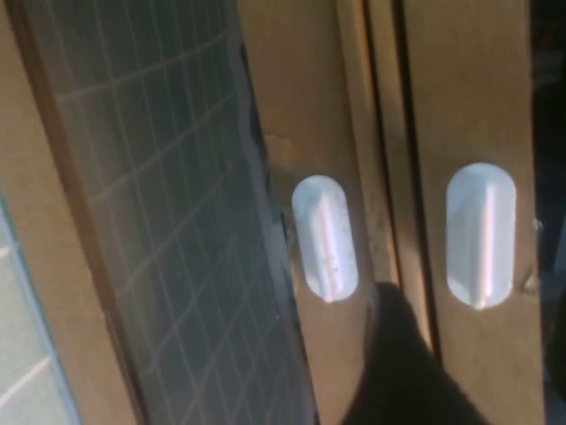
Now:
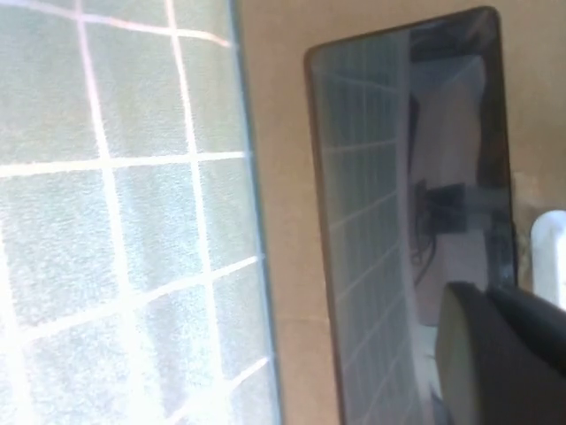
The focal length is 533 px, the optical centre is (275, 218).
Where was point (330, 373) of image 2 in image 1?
[114, 367]
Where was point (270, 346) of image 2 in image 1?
[46, 345]
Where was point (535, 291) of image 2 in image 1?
[303, 265]
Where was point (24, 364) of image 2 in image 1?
out of view
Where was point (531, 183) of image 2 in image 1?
[285, 146]
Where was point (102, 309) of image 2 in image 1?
out of view
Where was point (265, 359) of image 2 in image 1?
[41, 360]
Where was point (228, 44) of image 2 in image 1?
out of view
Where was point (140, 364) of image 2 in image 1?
out of view
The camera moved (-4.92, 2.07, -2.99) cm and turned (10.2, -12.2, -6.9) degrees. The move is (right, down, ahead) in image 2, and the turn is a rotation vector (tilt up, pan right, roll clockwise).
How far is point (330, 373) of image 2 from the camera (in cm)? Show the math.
Match in image 1: (114, 367)
Lens distortion: small
With the camera's turn undone = (114, 367) rotated by (-10.2, 12.2, 6.9) degrees = (203, 452)
Parallax in x = 203 - 330 = -127 px
Pixels from centre = 203 - 275 = -72 px
Depth = (focal length × move right - pixels from centre × move ahead) / parallax = (533 × (-4.92) - (-72) × (-2.99)) / (-127) = (-2622.36 - 215.28) / (-127) = -2837.64 / (-127) = 22.3 cm
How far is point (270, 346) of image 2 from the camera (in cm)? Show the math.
Match in image 1: (46, 345)
Lens distortion: small
With the camera's turn undone = (46, 345) rotated by (-10.2, 12.2, 6.9) degrees = (144, 416)
Parallax in x = 144 - 270 = -126 px
Pixels from centre = 144 - 275 = -131 px
Depth = (focal length × move right - pixels from centre × move ahead) / parallax = (533 × (-4.92) - (-131) × (-2.99)) / (-126) = (-2622.36 - 391.69) / (-126) = -3014.05 / (-126) = 23.9 cm
